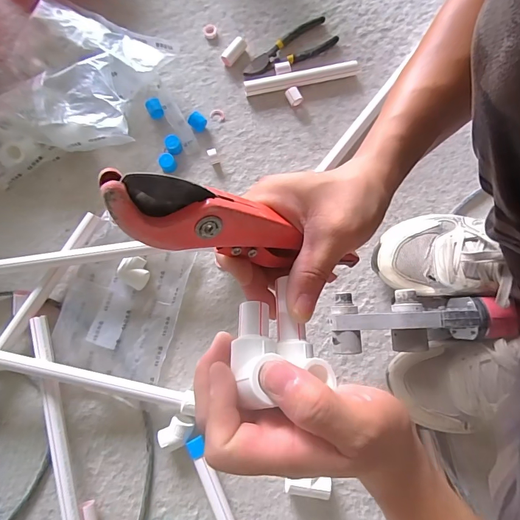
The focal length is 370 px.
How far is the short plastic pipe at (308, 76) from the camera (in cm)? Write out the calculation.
Edge pixels: (244, 89), (359, 67)
True span across the line of sight ~ 18.1 cm
Span in pixels = sqrt((359 - 244)**2 + (89 - 67)**2) = 117 px
Depth = focal length * true span / span in pixels = 370 * 18.1 / 117 = 57.2 cm
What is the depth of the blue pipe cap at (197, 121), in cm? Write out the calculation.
Edge pixels: (191, 113), (204, 131)
True span across the line of sight ~ 3.4 cm
Span in pixels = sqrt((204 - 191)**2 + (131 - 113)**2) = 22 px
Depth = focal length * true span / span in pixels = 370 * 3.4 / 22 = 57.2 cm
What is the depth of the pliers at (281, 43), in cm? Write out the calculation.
Edge pixels: (253, 77), (335, 36)
True span across the line of sight ~ 14.3 cm
Span in pixels = sqrt((335 - 253)**2 + (77 - 36)**2) = 92 px
Depth = focal length * true span / span in pixels = 370 * 14.3 / 92 = 57.5 cm
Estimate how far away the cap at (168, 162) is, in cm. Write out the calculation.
Edge pixels: (167, 152), (167, 173)
True span across the line of sight ~ 3.1 cm
Span in pixels = 173 - 152 = 21 px
Depth = focal length * true span / span in pixels = 370 * 3.1 / 21 = 54.6 cm
